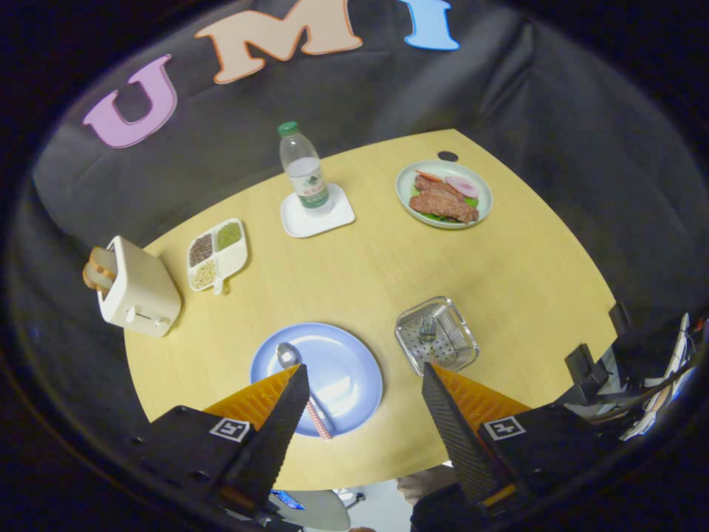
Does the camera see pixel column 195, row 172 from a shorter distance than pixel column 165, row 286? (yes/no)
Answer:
No.
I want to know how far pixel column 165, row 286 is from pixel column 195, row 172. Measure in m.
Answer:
0.402 m.
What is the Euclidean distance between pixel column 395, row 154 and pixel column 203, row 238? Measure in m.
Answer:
0.541 m.
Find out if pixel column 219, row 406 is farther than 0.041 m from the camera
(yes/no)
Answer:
Yes.
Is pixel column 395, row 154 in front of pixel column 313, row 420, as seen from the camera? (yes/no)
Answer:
No.
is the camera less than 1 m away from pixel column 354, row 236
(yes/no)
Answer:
Yes.
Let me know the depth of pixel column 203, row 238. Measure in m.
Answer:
0.478 m.
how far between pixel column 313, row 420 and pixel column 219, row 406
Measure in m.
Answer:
0.262 m.
